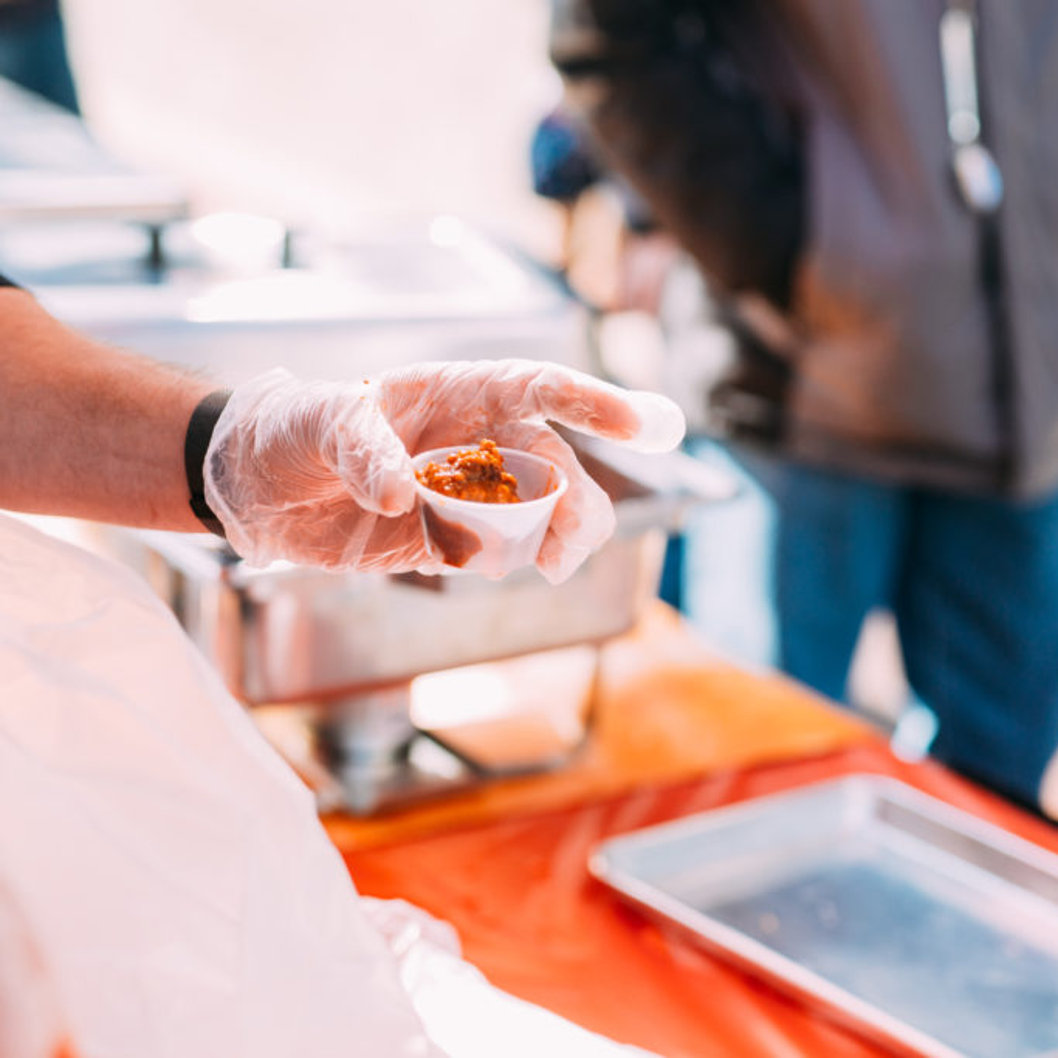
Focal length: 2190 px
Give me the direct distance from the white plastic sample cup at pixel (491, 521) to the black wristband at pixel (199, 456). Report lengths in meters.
0.162 m.
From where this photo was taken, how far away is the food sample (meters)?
1.014 m.
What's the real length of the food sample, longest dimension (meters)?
0.046 m.
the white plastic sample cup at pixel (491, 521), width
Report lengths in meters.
0.065 m.
